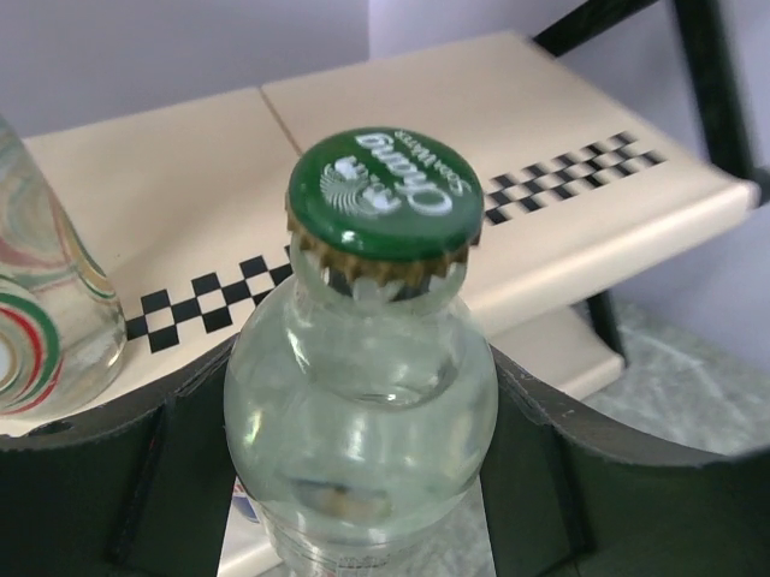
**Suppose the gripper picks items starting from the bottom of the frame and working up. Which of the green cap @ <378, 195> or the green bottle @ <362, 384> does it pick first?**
The green bottle.

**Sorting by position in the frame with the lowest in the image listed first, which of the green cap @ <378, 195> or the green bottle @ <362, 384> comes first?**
The green bottle.

